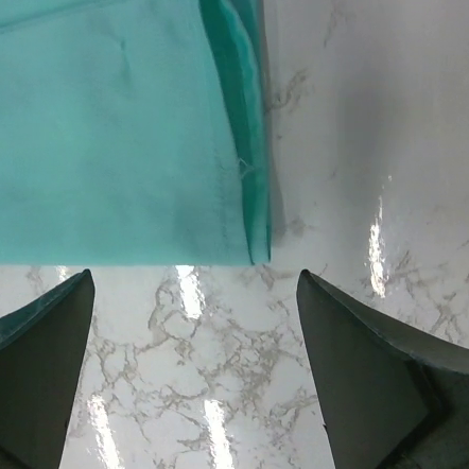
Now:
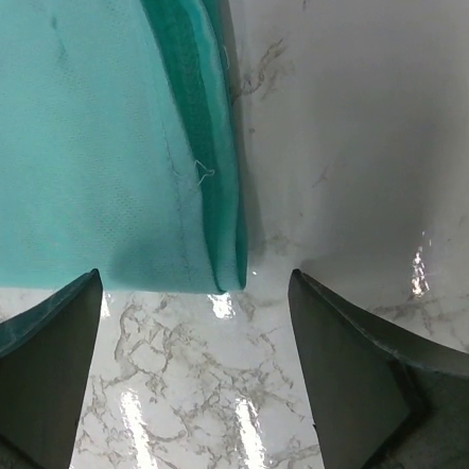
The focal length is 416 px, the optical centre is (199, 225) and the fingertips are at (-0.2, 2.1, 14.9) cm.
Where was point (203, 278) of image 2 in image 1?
[240, 253]
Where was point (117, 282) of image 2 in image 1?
[162, 258]
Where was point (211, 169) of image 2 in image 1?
[251, 166]
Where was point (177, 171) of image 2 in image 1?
[223, 167]
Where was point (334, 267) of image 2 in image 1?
[341, 246]
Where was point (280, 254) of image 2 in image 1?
[297, 235]
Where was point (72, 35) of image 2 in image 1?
[138, 56]
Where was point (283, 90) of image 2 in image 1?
[306, 107]
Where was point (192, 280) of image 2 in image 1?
[230, 255]
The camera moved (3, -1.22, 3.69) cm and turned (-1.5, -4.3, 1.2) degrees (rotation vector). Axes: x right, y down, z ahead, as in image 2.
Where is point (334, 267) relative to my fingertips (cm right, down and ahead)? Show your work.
Match in image 1: (341, 246)
Lens distortion: small
Corrected for the turn = (341, 246) rotated by (1.5, 4.3, -1.2) degrees = (377, 232)
Disparity in x = 377 − 334 = 43 px
Pixels from centre = 377 − 199 = 178 px
Depth = (focal length × move right − pixels from centre × move ahead) ÷ disparity = (416 × 3 − 178 × 3.69) ÷ 43 = (1248 − 656.82) ÷ 43 = 591.18 ÷ 43 = 13.7 cm
Right of the camera = (x − centre x) × depth ÷ focal length = (334 − 199) × 13.7 ÷ 416 = 4.4 cm
Down from the camera = (y − centre y) × depth ÷ focal length = (267 − 225) × 13.7 ÷ 416 = 1.4 cm
From the fingertips = (right, down, depth) − fingertips = (4.4, 1.4, 13.7) − (-0.2, 2.1, 14.9) = (4.6, -0.7, -1.2) cm
Is that point where the fingertips would close? maybe
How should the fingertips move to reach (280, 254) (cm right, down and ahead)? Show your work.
Match in image 1: (297, 235)
Lens distortion: small
Corrected for the turn = (297, 235) rotated by (1.5, 4.3, -1.2) degrees = (331, 222)
Disparity in x = 331 − 280 = 51 px
Pixels from centre = 331 − 199 = 132 px
Depth = (focal length × move right − pixels from centre × move ahead) ÷ disparity = (416 × 3 − 132 × 3.69) ÷ 51 = (1248 − 487.08) ÷ 51 = 760.92 ÷ 51 = 14.9 cm
Right of the camera = (x − centre x) × depth ÷ focal length = (280 − 199) × 14.9 ÷ 416 = 2.9 cm
Down from the camera = (y − centre y) × depth ÷ focal length = (254 − 225) × 14.9 ÷ 416 = 1.0 cm
From the fingertips = (right, down, depth) − fingertips = (2.9, 1.0, 14.9) − (-0.2, 2.1, 14.9) = (3.1, -1.1, 0.0) cm
Is that point where the fingertips would close? maybe
